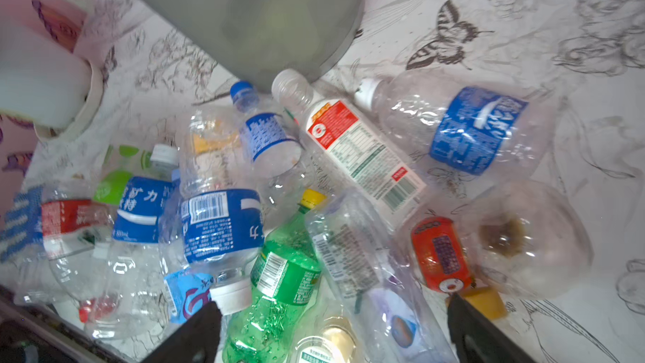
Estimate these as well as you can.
[request] Assuming the fingertips can cover 8 cm in a straight line, is the white cap near (x=232, y=296) too far for them to reach?
[reply] yes
[request] To put the white cap near (x=232, y=296) where the dark blue label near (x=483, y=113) is, should it go right or left in the photo?
[reply] right
[request] To head to the white cap near (x=232, y=296), should the dark blue label move down or up in the image?
[reply] down
[request] Will the fingertips stop short of the dark blue label if the gripper is pushed forward 5.5 cm?
[reply] yes
